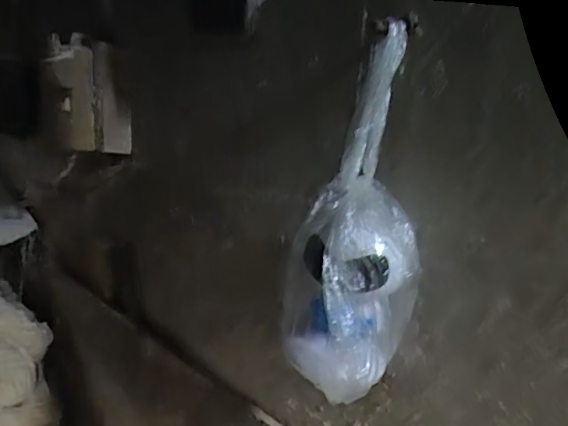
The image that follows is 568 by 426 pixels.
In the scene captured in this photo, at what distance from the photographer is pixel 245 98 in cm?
51.4

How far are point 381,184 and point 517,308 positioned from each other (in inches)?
4.47

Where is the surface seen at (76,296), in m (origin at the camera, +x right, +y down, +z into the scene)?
(-0.326, 0.130, 0.761)

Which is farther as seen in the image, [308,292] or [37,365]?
[37,365]

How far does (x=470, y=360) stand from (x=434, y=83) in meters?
0.184

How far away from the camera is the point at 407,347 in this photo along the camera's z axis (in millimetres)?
356

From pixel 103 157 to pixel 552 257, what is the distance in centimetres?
54.0

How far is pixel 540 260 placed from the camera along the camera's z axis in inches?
11.04

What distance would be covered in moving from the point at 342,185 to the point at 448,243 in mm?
81

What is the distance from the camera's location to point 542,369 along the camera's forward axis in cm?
28.9

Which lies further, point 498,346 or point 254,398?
point 254,398

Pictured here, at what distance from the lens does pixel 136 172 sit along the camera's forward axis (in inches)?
26.00

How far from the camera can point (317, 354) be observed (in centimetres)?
31.8

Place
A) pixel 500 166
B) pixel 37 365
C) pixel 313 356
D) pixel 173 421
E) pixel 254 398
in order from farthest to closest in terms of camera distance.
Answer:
pixel 37 365
pixel 173 421
pixel 254 398
pixel 313 356
pixel 500 166

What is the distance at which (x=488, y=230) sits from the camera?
0.991 feet

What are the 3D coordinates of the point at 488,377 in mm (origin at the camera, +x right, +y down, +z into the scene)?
(131, 106, 312)

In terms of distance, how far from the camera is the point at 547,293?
28.2cm

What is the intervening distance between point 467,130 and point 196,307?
1.188 feet

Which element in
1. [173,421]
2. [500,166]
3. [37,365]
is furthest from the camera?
[37,365]

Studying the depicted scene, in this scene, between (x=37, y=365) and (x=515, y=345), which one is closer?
(x=515, y=345)

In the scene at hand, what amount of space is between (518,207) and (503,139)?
1.64 inches

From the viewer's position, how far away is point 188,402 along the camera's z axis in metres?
0.556

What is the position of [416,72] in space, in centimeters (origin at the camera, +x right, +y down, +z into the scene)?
(8.9, -9.4, 32.7)
